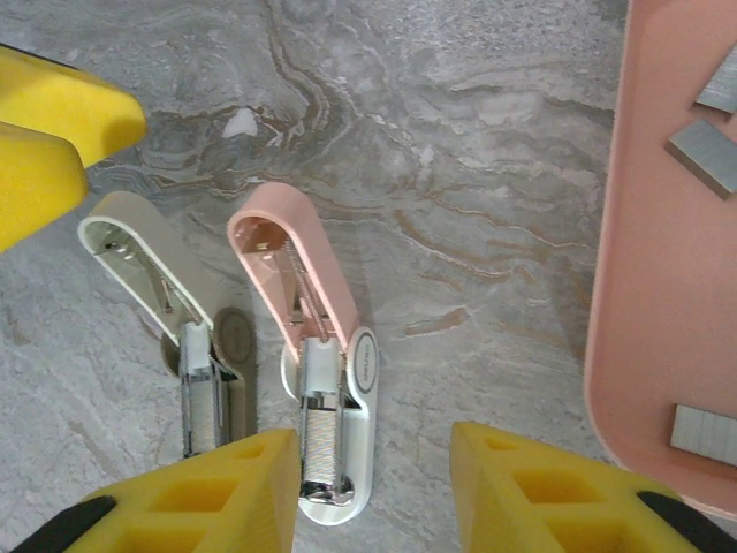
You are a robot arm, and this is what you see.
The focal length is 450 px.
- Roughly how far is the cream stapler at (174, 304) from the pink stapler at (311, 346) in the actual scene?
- 0.060 metres
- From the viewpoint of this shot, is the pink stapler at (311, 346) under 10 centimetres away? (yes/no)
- No
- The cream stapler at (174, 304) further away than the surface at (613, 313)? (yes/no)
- Yes
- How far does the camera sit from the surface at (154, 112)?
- 0.261 metres
